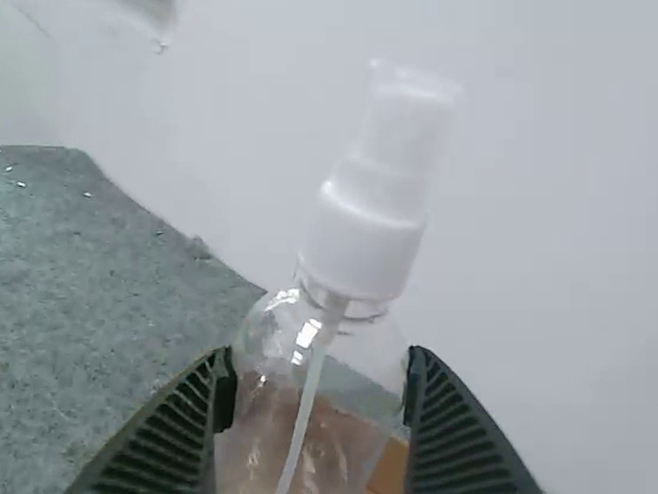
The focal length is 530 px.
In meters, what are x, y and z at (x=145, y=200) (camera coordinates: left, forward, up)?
(0.210, 0.616, 0.053)

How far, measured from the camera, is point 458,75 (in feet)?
1.42

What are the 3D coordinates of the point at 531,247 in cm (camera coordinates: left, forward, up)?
(-16.0, 42.0, 0.0)

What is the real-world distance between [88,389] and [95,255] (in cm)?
18.0

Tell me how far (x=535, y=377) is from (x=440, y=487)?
14.88 inches

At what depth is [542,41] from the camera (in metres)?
0.40

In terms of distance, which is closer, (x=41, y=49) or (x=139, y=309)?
(x=139, y=309)

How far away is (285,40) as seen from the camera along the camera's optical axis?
0.50 meters

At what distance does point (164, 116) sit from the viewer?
1.903 ft

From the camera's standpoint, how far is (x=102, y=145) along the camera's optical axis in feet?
2.09

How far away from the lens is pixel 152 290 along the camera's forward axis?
0.50 metres

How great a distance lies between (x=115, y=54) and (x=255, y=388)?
0.59 meters

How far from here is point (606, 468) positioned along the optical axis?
40.8 centimetres

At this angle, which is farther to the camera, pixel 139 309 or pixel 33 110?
pixel 33 110

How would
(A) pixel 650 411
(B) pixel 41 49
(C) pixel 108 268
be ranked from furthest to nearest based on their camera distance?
(B) pixel 41 49, (C) pixel 108 268, (A) pixel 650 411

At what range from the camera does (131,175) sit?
0.62 meters

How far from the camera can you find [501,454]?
88 mm

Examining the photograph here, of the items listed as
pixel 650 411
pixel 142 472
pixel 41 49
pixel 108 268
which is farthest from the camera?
pixel 41 49

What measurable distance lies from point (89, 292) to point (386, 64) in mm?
323

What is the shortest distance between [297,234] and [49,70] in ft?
1.32

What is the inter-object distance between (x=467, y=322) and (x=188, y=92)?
0.36 m

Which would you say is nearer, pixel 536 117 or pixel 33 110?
pixel 536 117

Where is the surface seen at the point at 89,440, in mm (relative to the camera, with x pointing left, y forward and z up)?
(150, 335, -121)
